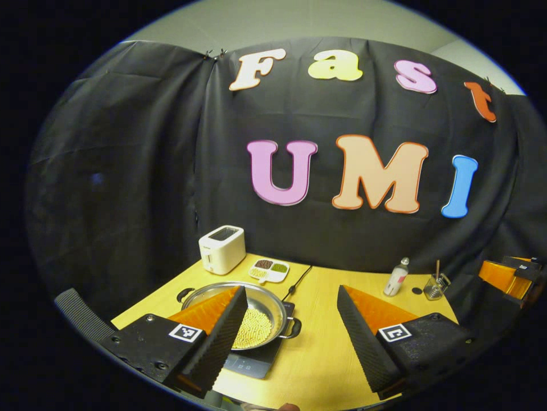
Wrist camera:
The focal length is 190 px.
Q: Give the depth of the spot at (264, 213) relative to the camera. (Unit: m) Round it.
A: 0.79 meters
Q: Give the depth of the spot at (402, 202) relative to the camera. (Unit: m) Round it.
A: 0.53 meters
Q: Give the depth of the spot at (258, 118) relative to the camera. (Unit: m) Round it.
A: 0.69 meters
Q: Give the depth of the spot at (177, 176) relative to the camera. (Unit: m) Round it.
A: 0.83 meters
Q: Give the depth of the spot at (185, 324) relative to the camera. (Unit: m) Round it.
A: 0.08 meters
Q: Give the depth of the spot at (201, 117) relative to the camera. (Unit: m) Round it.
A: 0.80 meters
